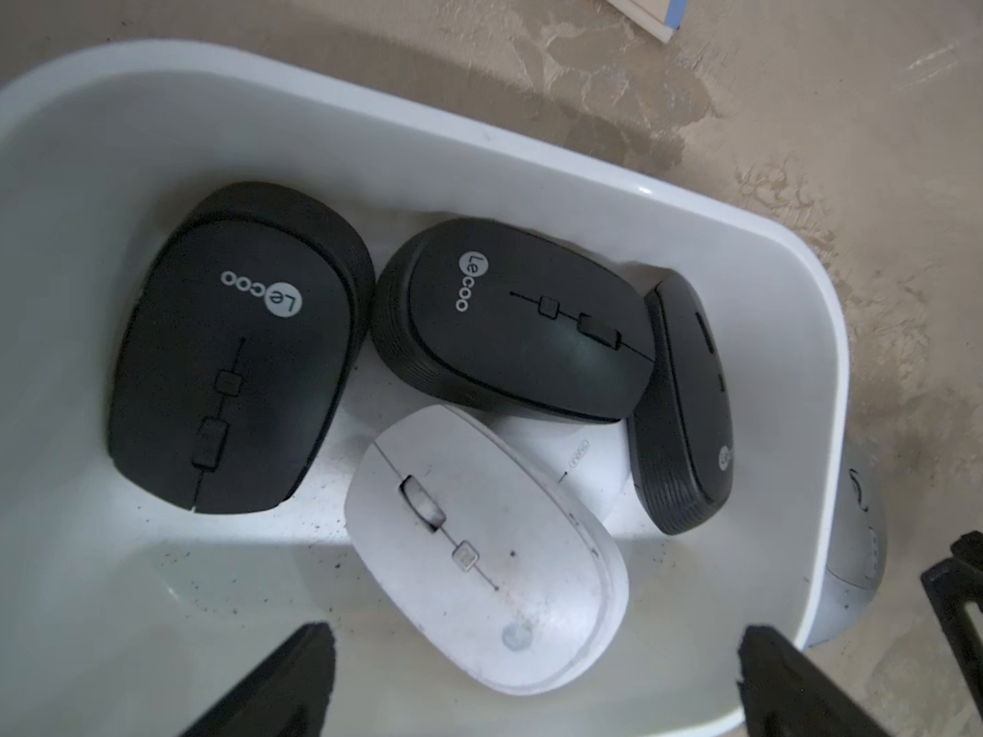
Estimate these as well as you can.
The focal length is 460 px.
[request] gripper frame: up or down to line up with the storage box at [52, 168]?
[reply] Shift up.
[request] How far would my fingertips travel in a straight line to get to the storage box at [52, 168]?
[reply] 5.3in from the fingertips.
